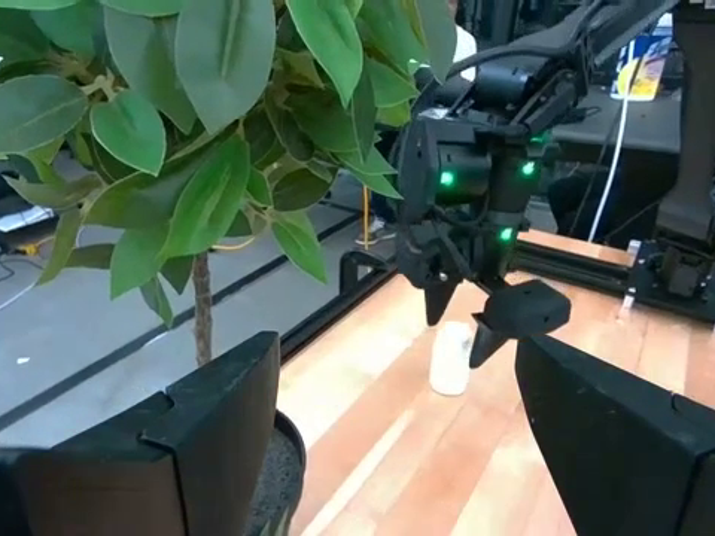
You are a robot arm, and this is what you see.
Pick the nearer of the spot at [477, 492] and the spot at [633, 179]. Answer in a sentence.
In the comparison between the spot at [477, 492] and the spot at [633, 179], the closer to the camera is the spot at [477, 492].
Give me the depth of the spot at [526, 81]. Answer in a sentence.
The distance between the lens and the spot at [526, 81] is 15.6 inches.
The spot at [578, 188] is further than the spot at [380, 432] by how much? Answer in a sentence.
How much farther the spot at [578, 188] is than the spot at [380, 432] from the camera: 28.1 inches.
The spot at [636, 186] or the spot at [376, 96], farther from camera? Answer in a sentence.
Of the pair the spot at [636, 186] and the spot at [376, 96], the one farther out is the spot at [636, 186].
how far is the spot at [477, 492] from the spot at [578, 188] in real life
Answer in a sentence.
In the real scene, the spot at [578, 188] and the spot at [477, 492] are separated by 38.0 inches, point to point.
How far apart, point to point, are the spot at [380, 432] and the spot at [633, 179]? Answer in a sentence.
The vector from the spot at [380, 432] to the spot at [633, 179] has a length of 34.1 inches.
